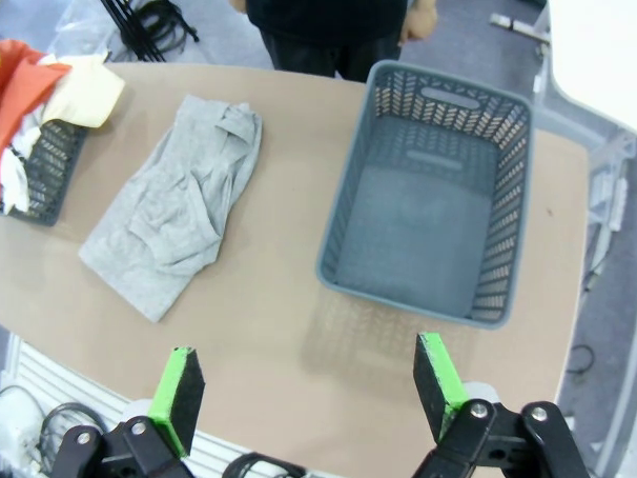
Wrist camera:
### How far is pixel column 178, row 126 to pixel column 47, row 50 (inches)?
Roughly 92.0 inches

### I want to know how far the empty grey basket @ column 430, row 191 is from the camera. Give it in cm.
Roughly 53.9 centimeters

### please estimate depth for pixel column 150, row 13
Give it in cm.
Roughly 182.0 centimeters

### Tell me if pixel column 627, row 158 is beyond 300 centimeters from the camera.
No

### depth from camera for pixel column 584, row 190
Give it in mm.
Roughly 515 millimeters

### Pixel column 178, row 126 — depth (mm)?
Roughly 581 millimeters

